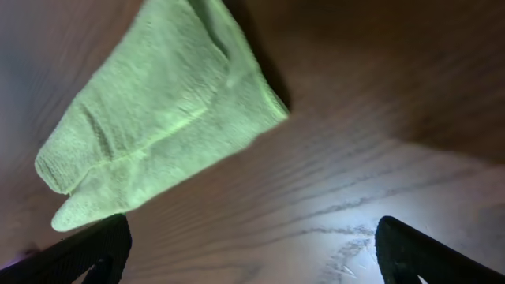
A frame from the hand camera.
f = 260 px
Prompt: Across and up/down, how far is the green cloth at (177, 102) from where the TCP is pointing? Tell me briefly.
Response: 4.7 cm left and 2.5 cm up in the tool frame.

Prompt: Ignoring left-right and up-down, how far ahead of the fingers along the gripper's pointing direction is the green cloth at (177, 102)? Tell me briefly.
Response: I'd say 8.9 cm.

